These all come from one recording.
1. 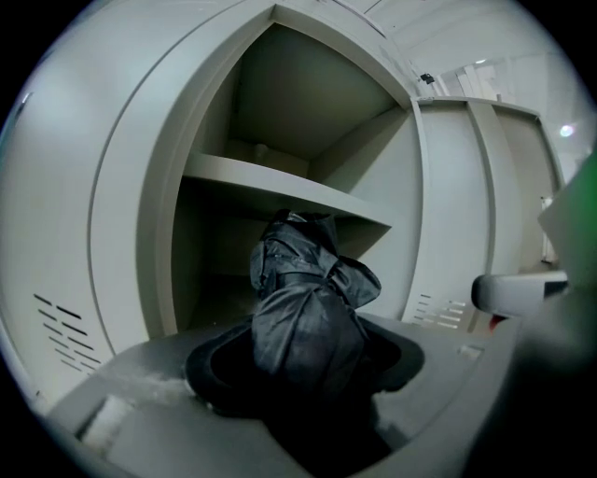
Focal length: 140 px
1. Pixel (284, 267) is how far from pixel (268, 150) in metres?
Just about 0.431 metres.
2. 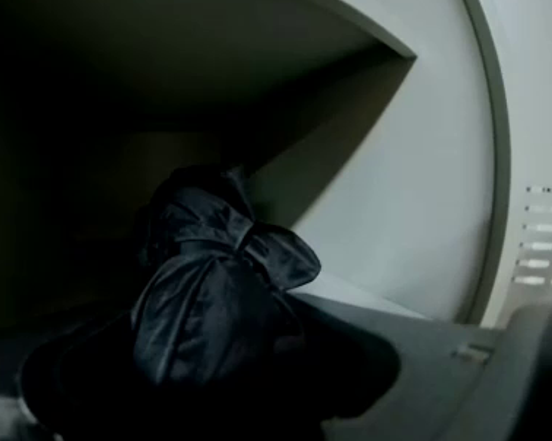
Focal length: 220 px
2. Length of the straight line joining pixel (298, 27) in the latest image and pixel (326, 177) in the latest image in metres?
0.140 metres or so.
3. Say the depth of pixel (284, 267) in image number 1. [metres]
Its depth is about 0.107 metres.
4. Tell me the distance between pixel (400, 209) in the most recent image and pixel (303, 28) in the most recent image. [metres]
It comes to 0.154 metres.
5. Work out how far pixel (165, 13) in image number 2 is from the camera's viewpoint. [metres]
Somewhere near 0.086 metres.
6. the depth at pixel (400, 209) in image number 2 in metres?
That's 0.176 metres.
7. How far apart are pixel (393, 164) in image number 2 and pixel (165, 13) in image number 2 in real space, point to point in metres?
Roughly 0.194 metres in a straight line.
